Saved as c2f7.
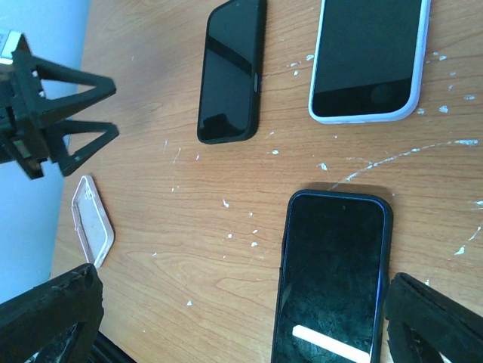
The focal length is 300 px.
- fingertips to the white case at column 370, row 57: 182 mm
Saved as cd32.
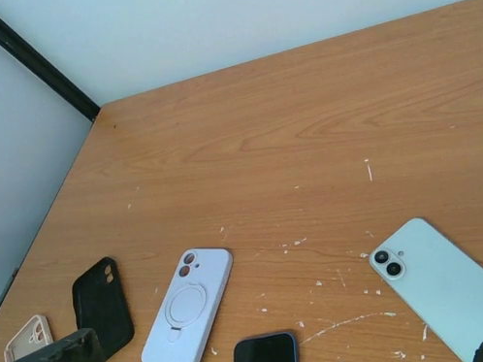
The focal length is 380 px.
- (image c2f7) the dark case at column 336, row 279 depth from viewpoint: 201 mm
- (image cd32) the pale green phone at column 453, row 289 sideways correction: right by 148 mm
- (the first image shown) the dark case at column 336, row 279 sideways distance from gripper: right by 62 mm
